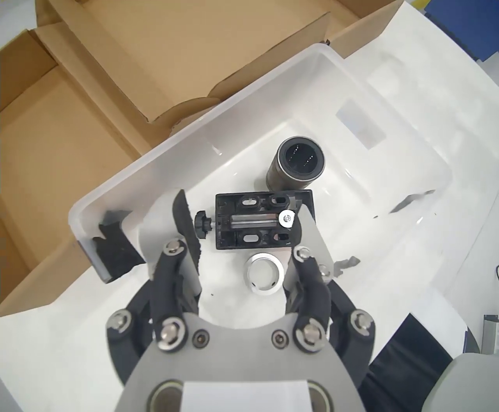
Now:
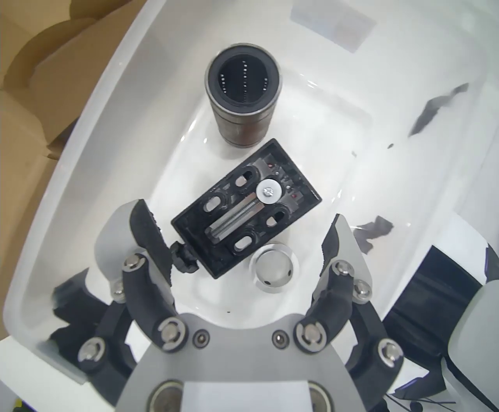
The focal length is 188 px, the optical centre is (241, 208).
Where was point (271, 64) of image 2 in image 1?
[321, 157]
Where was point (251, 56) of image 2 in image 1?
[311, 147]
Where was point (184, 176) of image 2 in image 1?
hidden
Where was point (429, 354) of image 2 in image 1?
out of view
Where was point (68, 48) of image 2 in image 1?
[199, 113]
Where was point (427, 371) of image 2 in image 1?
out of view
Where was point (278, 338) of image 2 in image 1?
on the gripper
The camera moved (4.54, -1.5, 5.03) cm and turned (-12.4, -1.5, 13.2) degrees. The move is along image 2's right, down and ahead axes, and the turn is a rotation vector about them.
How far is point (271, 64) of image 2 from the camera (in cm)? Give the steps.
Same point in image 1: (321, 157)
Lens distortion: small
Without the rotation = (321, 157) rotated by (12.4, 1.5, -13.2) degrees = (315, 89)
Shift in x = 315 - 271 = 44 px
Pixels from centre = 315 - 241 = 74 px
Depth = (focal length * move right - pixels from centre * move ahead) / shift = (188 * 4.54 - 74 * 5.03) / 44 = (853.52 - 372.22) / 44 = 481.3 / 44 = 10.9 cm
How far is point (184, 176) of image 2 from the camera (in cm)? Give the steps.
Same point in image 1: hidden, so can't triangulate
Depth by eye: about 19.0 cm
